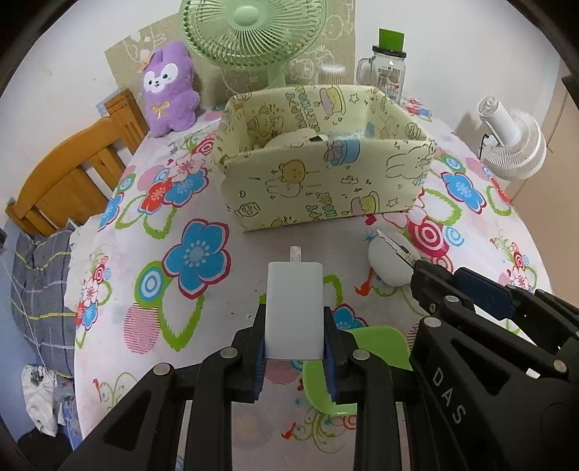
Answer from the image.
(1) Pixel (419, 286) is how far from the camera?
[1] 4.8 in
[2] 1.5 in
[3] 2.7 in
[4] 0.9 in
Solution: 1
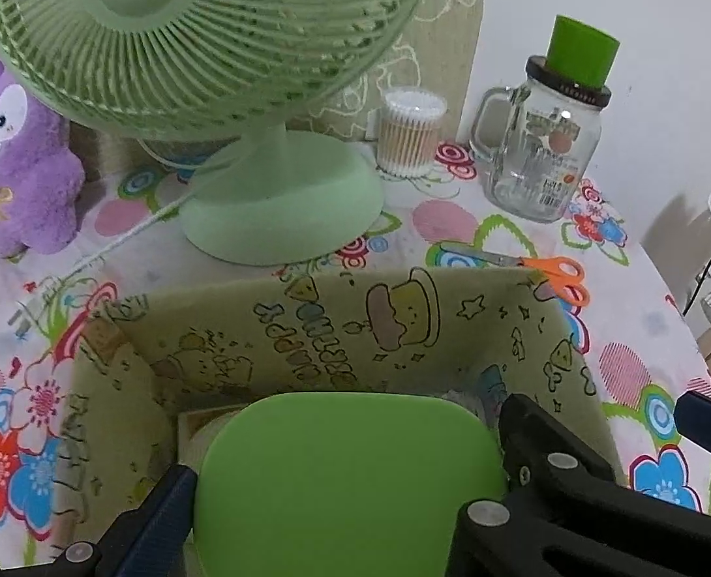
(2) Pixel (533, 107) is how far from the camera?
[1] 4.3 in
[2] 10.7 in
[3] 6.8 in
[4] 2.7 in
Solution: 2
